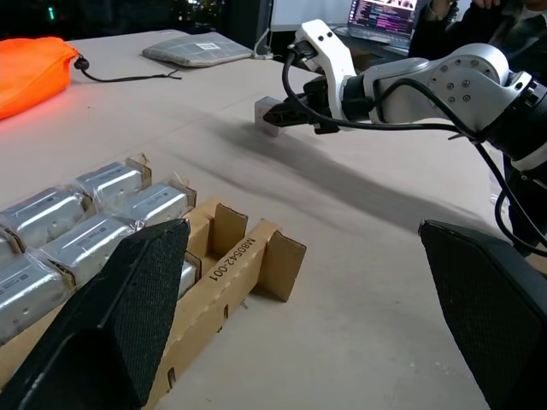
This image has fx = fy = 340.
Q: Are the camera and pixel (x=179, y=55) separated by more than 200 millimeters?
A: yep
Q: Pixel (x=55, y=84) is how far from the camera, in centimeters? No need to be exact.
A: approx. 41 centimeters
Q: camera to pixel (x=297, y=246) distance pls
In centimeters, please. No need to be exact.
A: approx. 21 centimeters
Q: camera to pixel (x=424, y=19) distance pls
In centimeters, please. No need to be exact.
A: approx. 97 centimeters
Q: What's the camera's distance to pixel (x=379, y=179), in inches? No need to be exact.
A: approx. 15 inches
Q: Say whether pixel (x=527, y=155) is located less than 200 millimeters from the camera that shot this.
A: nope
